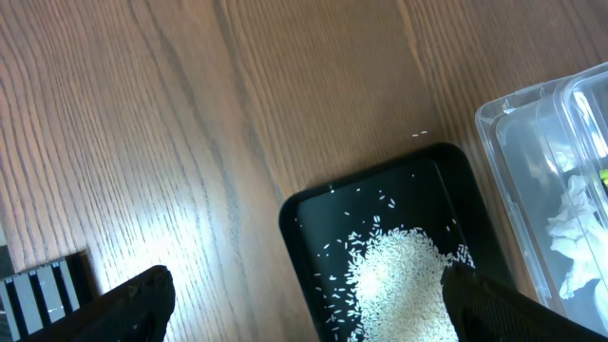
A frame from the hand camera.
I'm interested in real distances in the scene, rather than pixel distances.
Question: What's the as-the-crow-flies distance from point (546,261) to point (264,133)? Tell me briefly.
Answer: Roughly 32.2 cm.

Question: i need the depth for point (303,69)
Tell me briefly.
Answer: It's about 32.6 cm away.

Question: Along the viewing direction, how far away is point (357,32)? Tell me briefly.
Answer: 33.3 cm.

